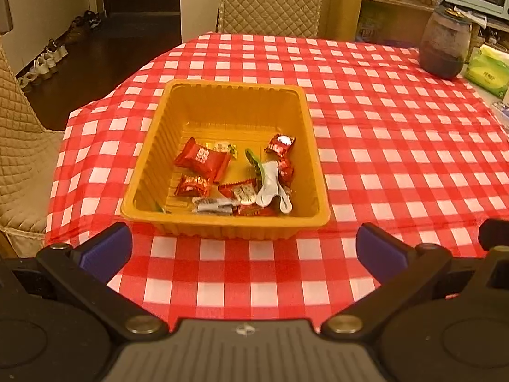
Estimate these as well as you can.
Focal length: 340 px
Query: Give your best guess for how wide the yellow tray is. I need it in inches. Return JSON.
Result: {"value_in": 8.4}
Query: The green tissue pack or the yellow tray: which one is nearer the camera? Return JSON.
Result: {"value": "yellow tray"}
